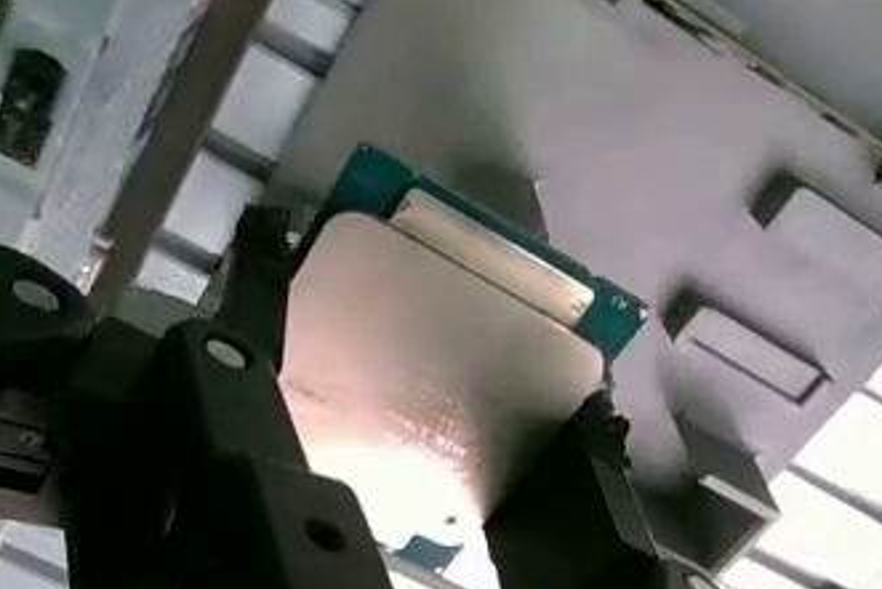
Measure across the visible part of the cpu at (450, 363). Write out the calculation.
Real span ≈ 4.3 cm
Endpoints: (313, 230), (539, 449)
Span in pixels = √((539 − 313)² + (449 − 230)²) = 315 px
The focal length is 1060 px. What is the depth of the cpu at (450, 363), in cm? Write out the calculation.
Depth = focal length × real span ÷ span in pixels = 1060 × 4.3 ÷ 315 = 14.5 cm
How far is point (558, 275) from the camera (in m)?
0.151
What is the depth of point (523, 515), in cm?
14.7
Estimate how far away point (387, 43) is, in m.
0.328
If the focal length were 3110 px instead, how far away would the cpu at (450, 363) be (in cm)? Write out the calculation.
Depth = focal length × real span ÷ span in pixels = 3110 × 4.3 ÷ 315 = 42.5 cm
